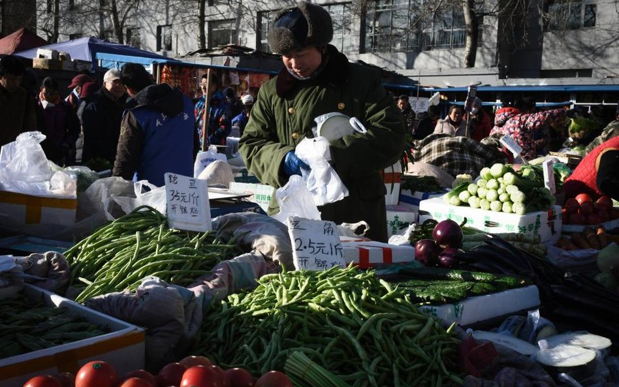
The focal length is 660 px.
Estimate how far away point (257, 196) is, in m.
5.191
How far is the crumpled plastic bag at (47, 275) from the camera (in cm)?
247.9
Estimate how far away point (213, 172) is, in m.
5.469
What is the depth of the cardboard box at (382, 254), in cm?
294.4
